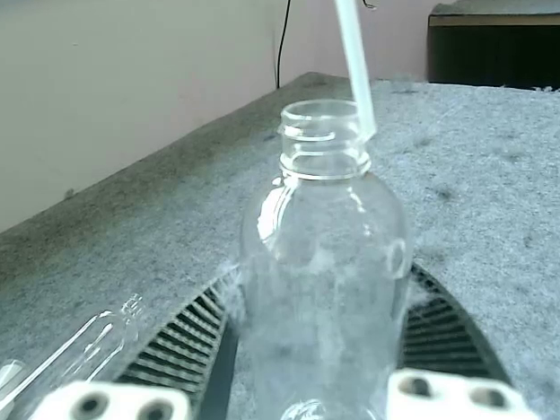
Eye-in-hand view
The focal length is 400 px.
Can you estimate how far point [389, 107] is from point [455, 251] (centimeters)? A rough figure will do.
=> 31cm.
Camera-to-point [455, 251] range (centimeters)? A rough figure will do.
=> 30cm.
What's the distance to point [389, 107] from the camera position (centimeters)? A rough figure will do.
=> 56cm.
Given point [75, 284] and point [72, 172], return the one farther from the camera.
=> Point [72, 172].
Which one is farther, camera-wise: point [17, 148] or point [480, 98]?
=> Point [480, 98].
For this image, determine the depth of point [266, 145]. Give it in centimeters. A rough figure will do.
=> 51cm.
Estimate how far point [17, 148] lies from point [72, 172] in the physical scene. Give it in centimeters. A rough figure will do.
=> 6cm.
